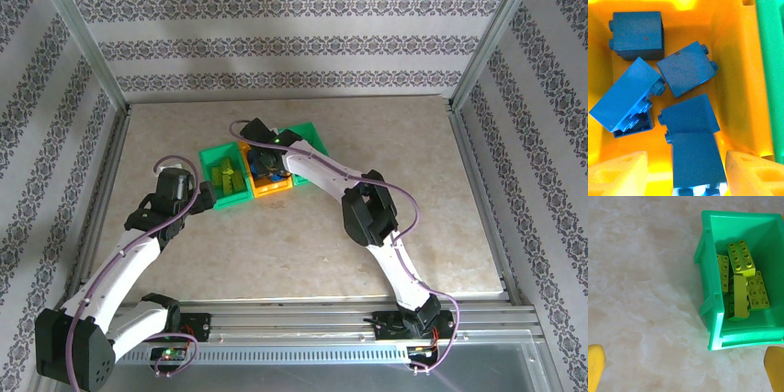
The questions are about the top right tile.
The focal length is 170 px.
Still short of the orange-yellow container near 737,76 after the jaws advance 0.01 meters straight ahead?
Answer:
Yes.
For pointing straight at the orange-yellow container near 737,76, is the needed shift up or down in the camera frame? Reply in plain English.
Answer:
I'd say up.
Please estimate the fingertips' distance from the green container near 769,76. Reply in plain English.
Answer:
About 0.063 meters straight-line.
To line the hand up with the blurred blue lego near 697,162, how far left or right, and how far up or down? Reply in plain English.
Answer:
Translate 0.006 meters to the right and 0.004 meters down.
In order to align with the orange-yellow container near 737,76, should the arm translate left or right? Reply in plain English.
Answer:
My answer: right.
